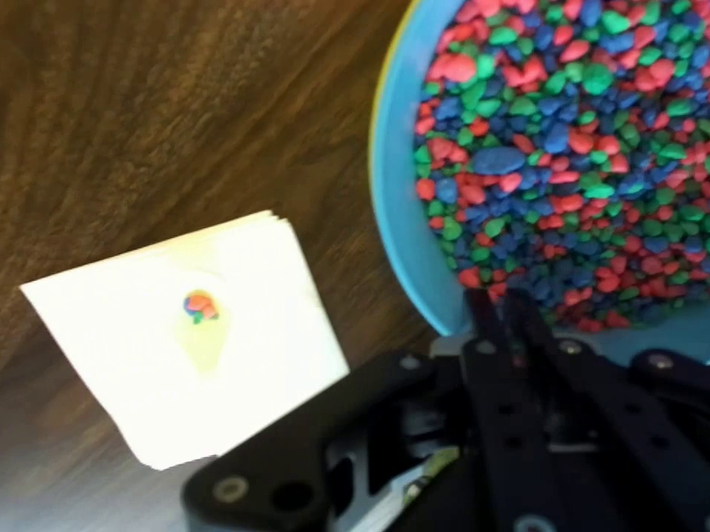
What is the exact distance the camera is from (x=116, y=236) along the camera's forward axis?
0.249 meters

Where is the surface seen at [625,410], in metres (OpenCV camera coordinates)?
(0.048, 0.026, 0.093)

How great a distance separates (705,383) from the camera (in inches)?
4.18

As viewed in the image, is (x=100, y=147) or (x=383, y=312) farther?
(x=383, y=312)

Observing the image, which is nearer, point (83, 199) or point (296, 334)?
point (83, 199)

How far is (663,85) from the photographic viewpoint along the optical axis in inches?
7.15

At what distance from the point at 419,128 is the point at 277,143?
0.233ft

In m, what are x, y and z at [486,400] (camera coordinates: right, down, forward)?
(0.024, 0.025, 0.098)

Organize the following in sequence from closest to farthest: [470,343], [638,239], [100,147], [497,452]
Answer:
[497,452], [470,343], [638,239], [100,147]

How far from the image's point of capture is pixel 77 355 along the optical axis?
0.276 m

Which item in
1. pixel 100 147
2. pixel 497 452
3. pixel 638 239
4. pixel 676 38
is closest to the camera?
pixel 497 452

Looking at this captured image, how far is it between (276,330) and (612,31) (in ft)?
0.630

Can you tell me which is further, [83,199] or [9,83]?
[83,199]

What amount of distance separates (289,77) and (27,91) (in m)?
0.101

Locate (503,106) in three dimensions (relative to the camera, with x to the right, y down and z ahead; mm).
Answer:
(51, -55, 184)

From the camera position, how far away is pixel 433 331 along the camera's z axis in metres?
0.278

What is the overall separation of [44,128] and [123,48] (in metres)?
0.047

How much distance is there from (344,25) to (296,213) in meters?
0.081

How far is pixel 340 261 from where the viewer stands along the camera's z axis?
0.258 metres

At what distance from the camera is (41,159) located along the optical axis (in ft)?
0.764

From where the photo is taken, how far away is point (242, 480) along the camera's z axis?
0.087m

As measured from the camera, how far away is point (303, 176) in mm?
239

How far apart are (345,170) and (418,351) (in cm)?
10.5
